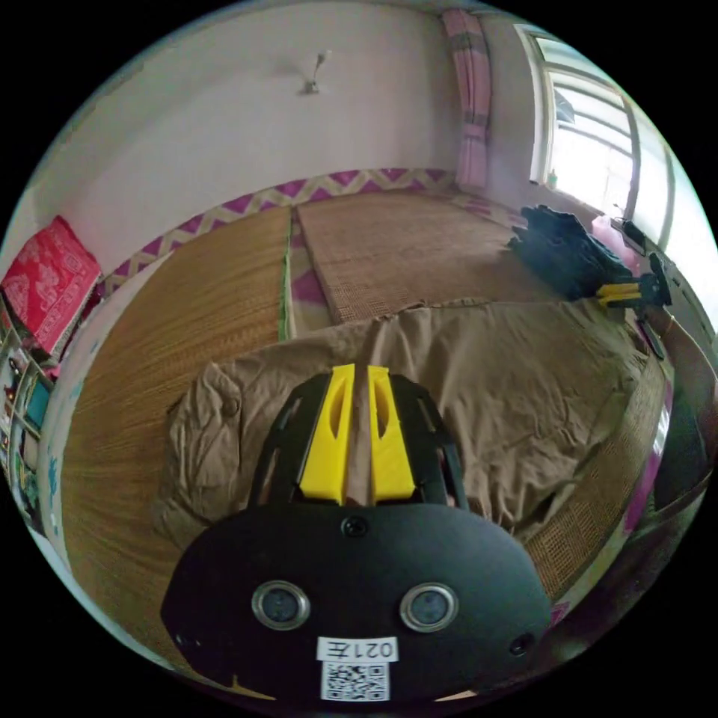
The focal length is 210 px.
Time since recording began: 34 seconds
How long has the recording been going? 34 seconds
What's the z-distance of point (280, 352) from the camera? 29.8 cm.
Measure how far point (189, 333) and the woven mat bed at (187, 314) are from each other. 11.0 cm.
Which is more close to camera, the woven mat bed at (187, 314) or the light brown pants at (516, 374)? The light brown pants.
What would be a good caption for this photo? A gripper with yellow fingers is held over brown clothing spread on woven mats in a bedroom.
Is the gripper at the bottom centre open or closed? It is nearly closed, with only a narrow gap between its fingers.
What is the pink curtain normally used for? It is normally drawn across a window to block light and give privacy.
